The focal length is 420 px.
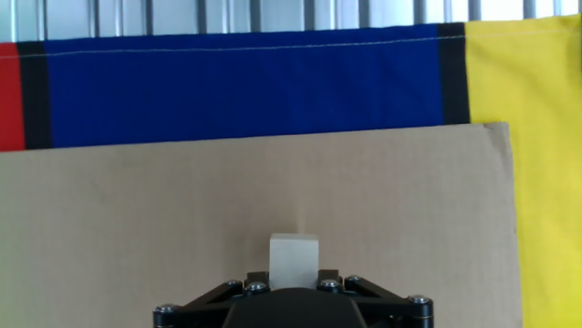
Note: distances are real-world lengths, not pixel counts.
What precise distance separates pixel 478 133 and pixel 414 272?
0.11m

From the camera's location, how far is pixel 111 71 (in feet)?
1.04

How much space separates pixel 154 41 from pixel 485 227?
278 mm

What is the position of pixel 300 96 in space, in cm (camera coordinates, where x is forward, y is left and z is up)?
(31.1, -0.7, 5.0)

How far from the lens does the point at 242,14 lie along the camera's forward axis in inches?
12.44

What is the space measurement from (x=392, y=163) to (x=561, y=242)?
13.5cm

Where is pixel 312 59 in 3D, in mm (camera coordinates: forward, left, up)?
(312, -16, 77)

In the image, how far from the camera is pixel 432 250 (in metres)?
0.30

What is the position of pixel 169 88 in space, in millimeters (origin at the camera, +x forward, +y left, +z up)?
(315, 90, 56)

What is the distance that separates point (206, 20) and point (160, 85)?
59 mm

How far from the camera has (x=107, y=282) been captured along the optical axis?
309mm

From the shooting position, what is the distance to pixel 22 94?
12.52 inches

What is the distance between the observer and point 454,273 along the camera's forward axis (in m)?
0.30

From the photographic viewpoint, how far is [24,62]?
319mm

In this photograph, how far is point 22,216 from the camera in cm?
31.2

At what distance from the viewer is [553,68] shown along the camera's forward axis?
0.999ft

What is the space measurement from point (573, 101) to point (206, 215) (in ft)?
0.92

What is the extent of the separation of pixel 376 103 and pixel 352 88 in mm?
21
